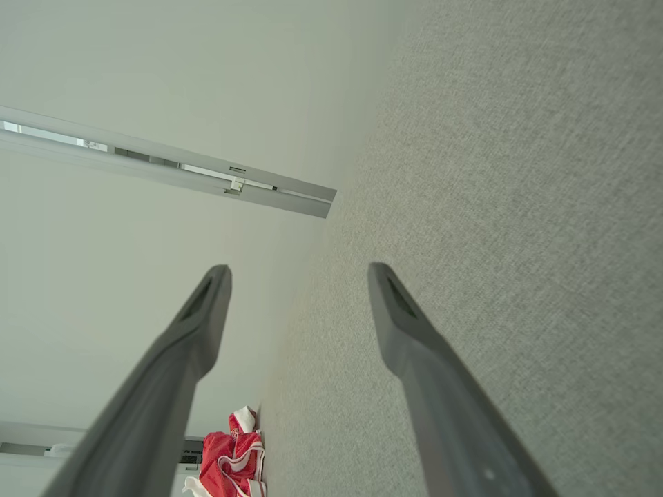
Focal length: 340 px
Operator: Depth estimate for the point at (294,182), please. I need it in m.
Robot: Roughly 0.763 m.
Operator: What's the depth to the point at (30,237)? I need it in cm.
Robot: 70.0 cm, roughly.
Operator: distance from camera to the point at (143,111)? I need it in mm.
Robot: The depth is 622 mm.
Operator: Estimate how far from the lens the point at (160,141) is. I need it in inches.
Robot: Maybe 25.9 in.
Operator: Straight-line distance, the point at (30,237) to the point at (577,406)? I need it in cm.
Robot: Roughly 97.7 cm.
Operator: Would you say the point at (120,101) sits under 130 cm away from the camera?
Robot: Yes
